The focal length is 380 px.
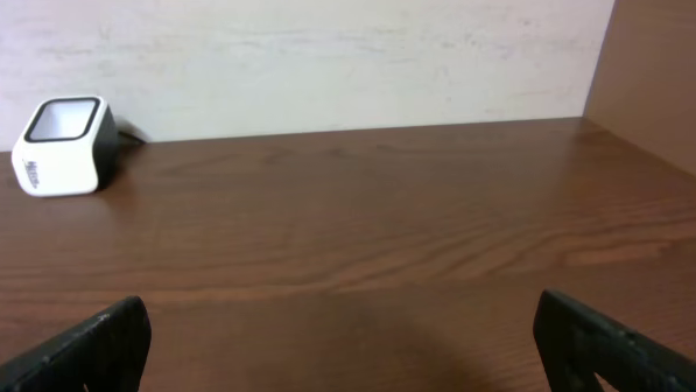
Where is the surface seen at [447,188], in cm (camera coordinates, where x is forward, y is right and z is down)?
(45.1, 11.7, -0.9)

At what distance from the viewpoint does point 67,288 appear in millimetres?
313

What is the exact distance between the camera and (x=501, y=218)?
0.401m

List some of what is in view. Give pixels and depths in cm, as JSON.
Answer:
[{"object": "wooden side panel", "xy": [660, 64], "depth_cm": 51.4}]

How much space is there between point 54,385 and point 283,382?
20.5 cm

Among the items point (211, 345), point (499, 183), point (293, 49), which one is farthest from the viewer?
point (293, 49)

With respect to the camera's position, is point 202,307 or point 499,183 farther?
point 499,183

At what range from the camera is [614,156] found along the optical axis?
526 millimetres

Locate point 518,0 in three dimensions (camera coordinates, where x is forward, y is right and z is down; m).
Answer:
(0.545, 0.245, -0.281)

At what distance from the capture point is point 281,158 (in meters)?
0.521

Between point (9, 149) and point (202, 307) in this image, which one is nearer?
point (202, 307)

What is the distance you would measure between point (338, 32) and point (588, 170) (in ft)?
1.240

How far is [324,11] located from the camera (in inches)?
20.09

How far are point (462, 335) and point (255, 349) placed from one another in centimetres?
14.9

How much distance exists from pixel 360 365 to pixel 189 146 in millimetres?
425

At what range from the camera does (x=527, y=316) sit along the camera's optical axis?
0.292 m

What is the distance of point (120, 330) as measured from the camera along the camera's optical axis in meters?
0.080

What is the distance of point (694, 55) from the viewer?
0.475 m
